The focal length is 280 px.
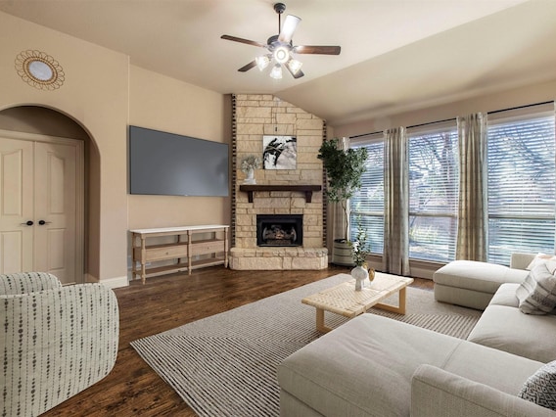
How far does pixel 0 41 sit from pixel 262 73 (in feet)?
10.2

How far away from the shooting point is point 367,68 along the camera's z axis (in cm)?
416

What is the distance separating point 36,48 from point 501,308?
207 inches

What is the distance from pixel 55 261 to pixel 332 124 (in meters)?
5.16

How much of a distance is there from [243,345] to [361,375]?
4.56 ft

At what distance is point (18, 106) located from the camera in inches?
135

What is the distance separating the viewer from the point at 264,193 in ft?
17.8

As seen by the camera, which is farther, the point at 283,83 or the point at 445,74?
the point at 283,83

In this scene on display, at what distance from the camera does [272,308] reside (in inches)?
124

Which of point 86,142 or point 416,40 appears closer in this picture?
point 416,40

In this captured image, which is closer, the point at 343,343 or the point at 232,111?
the point at 343,343

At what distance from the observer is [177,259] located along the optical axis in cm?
482

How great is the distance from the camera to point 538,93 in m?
3.60

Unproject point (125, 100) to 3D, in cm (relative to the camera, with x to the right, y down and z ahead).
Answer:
(-215, -153, 403)

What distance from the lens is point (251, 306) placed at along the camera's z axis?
3.22 meters

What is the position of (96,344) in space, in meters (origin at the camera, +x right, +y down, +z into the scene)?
(-1.06, 0.79, 1.67)

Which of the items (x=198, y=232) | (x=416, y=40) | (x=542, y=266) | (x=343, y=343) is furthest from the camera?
(x=198, y=232)

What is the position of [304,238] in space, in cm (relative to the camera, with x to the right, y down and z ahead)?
(52, 58, 550)

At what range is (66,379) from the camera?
1564 millimetres

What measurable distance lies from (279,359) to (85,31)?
4.19 metres

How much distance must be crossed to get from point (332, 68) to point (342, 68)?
0.49ft

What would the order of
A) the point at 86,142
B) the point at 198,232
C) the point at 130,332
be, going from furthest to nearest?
the point at 198,232 > the point at 86,142 > the point at 130,332

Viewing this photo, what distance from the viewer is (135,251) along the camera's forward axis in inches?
166
